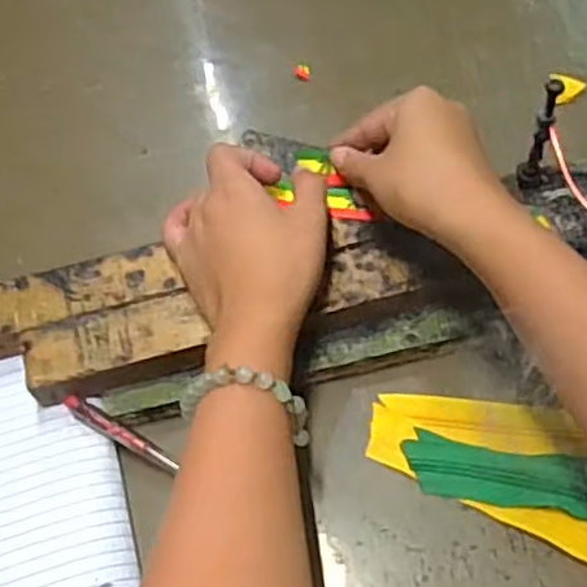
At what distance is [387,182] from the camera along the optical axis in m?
0.393

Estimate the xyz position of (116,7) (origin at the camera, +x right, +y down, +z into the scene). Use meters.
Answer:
(-0.141, -0.230, 0.664)

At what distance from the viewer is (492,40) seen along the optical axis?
598mm

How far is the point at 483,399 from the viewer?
430 millimetres

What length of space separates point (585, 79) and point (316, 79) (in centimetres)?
19.7

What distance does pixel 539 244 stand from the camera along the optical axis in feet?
1.117

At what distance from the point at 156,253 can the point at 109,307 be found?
4.2cm

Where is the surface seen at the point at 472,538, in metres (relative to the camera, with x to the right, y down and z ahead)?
(0.094, 0.129, 0.394)

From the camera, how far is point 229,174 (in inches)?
16.84

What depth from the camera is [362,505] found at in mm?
408

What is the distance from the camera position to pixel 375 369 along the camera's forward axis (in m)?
0.445

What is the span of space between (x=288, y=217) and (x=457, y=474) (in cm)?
16.4

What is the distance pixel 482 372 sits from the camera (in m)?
0.434

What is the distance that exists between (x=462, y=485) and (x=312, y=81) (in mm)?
334

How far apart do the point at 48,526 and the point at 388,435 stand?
7.28 inches

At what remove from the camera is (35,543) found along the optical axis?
1.308ft

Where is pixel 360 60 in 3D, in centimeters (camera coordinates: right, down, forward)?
(5.3, -17.7, 60.9)

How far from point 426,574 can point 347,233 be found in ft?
0.638
